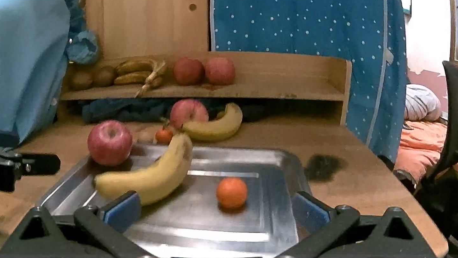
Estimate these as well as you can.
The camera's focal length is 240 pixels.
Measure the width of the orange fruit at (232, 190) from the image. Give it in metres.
Maybe 0.032 m.
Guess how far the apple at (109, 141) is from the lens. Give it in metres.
Approximately 0.297 m.
